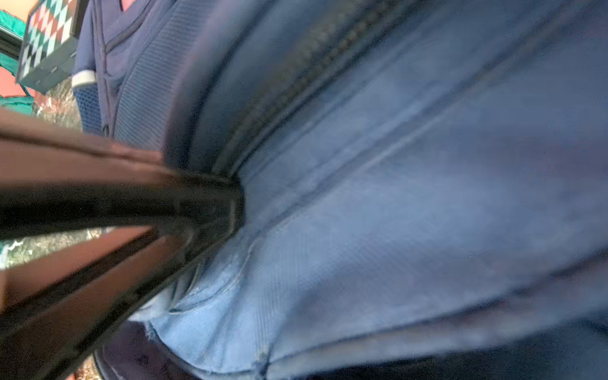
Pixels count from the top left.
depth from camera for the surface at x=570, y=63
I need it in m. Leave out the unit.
0.055
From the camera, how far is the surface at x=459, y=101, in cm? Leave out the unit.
6.0
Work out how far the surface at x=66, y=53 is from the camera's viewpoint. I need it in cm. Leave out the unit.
39.9
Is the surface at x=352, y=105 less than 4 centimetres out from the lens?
No.
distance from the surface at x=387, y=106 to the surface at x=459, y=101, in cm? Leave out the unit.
1.3
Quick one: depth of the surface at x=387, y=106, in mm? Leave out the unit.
65
